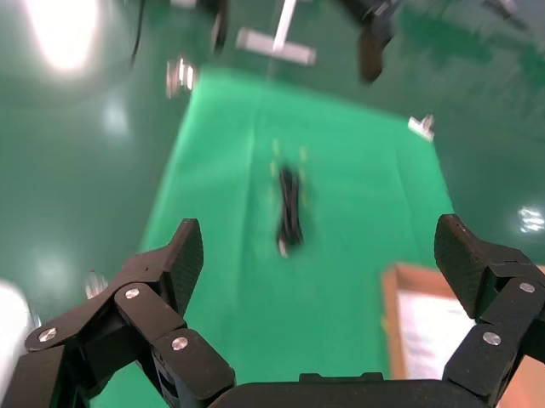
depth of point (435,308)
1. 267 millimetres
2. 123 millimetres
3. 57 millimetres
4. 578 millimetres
4
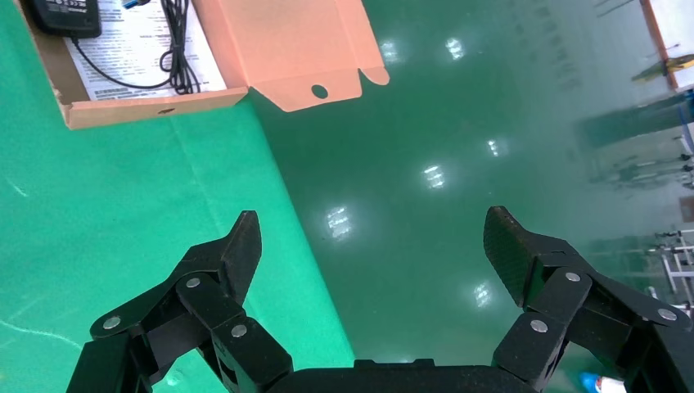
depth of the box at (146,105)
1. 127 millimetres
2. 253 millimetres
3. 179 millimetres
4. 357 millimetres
4
